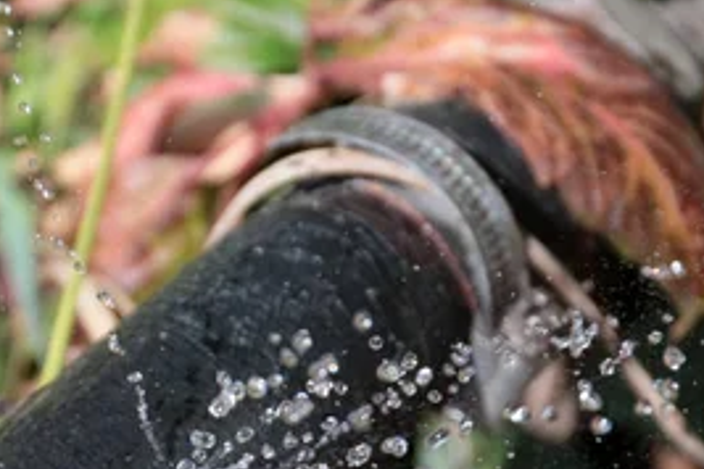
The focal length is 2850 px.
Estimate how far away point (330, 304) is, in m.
0.34
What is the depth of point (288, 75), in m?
0.41
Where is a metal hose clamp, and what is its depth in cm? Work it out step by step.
Pixel: (441, 206)
Edge pixels: (309, 117), (541, 351)
Apparent size = √((541 − 309)² + (351 − 117)²) = 330 px
Physical size ≈ 4.2 cm
Depth = focal length × physical size / apparent size = 2850 × 4.2 / 330 = 36.3 cm
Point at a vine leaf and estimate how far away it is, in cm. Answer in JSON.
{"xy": [555, 122], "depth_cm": 37.2}
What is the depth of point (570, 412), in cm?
39.5
